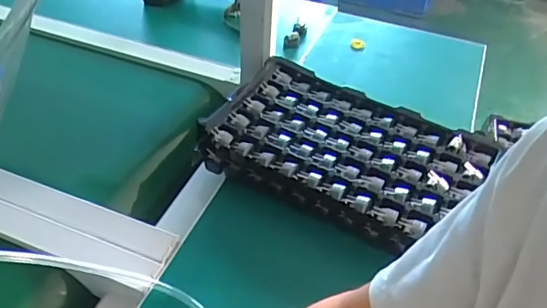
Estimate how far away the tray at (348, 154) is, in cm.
63.5
